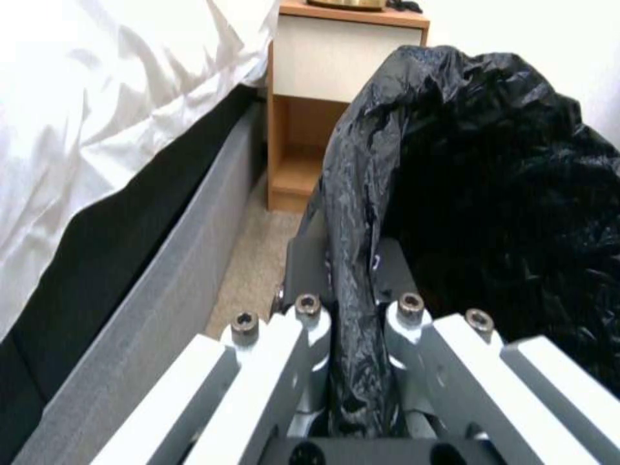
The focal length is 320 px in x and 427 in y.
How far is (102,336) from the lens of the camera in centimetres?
38.9

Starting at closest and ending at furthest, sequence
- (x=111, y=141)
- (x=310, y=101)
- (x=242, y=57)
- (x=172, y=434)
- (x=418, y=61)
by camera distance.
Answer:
(x=172, y=434), (x=418, y=61), (x=111, y=141), (x=242, y=57), (x=310, y=101)

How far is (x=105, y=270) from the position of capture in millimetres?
391

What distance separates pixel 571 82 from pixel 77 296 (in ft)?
4.67

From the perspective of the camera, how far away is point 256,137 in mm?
1028

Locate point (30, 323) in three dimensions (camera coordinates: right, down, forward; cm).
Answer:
(-26.4, 6.6, 29.2)

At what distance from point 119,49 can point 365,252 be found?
1.007 feet

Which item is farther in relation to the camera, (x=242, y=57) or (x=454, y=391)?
(x=242, y=57)

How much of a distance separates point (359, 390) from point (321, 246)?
0.140 ft

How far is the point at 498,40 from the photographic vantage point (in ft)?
3.42

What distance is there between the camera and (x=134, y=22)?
1.020ft

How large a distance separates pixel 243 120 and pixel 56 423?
0.75 meters

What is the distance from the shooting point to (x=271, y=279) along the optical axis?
777 mm

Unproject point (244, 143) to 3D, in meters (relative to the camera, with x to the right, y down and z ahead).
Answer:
(-0.185, -0.184, 0.879)

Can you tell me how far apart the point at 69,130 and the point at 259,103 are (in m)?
0.86

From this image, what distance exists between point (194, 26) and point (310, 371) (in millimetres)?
441

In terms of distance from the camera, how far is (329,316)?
0.09m

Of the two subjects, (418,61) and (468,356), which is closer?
(468,356)

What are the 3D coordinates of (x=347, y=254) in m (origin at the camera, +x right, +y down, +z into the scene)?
(0.012, 0.006, 0.100)

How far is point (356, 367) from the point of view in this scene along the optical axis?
0.286 feet

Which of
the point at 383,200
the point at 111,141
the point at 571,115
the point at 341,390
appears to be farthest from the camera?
the point at 111,141

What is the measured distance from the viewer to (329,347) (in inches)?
3.65

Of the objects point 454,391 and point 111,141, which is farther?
point 111,141
